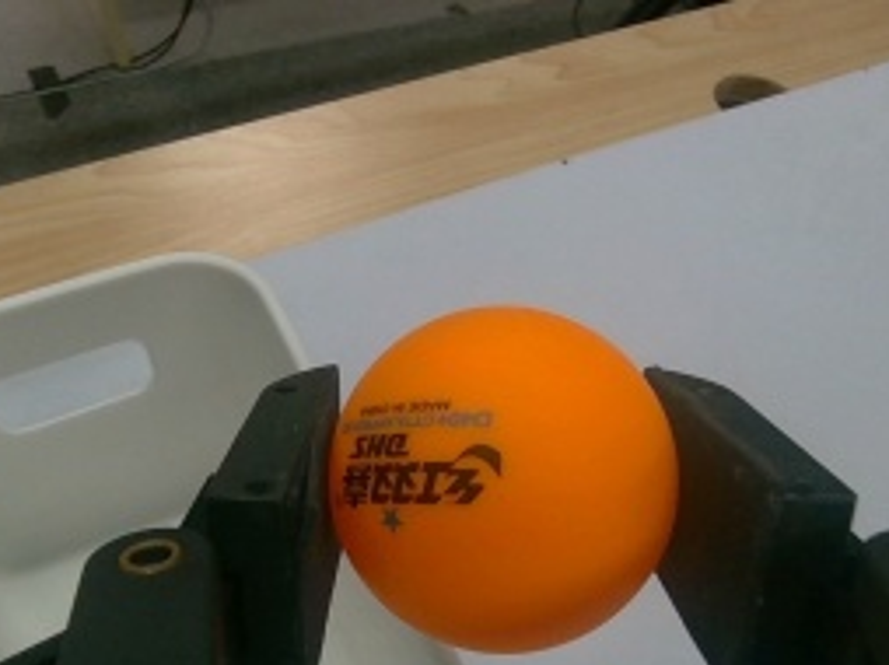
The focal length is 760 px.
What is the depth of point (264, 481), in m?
0.078
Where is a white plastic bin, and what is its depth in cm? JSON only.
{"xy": [12, 432], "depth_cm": 19.3}
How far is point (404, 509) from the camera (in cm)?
8.4
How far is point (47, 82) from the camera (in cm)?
145.0
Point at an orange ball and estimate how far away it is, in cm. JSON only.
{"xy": [502, 446], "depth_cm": 8.2}
